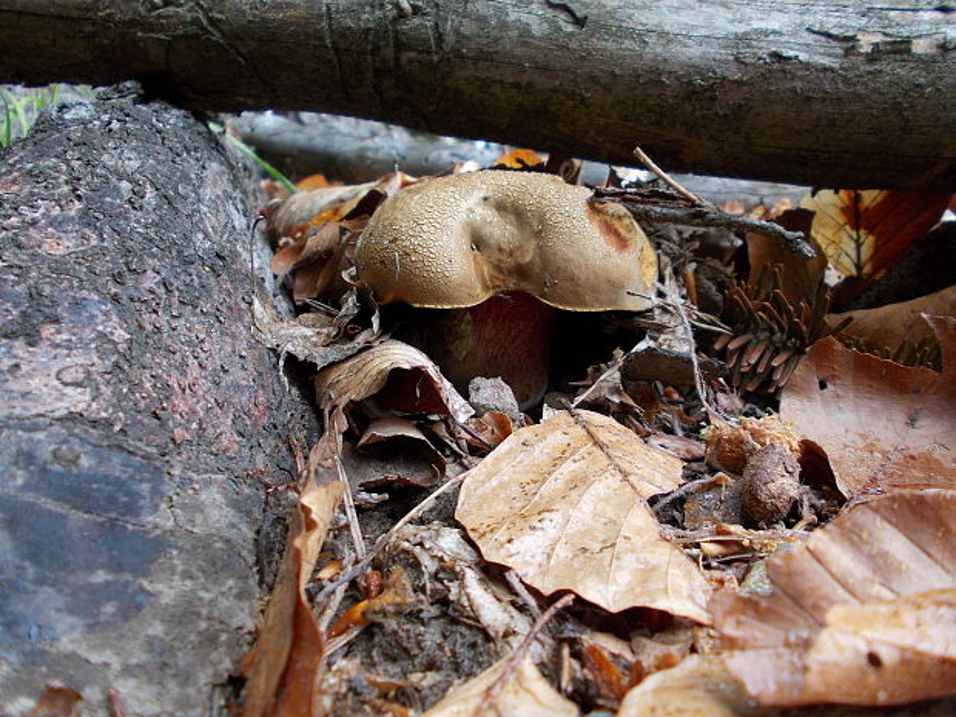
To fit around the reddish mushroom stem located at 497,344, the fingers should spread 3.9 cm.
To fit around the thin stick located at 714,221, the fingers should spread 0.5 cm.
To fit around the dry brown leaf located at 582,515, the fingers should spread 4.3 cm.
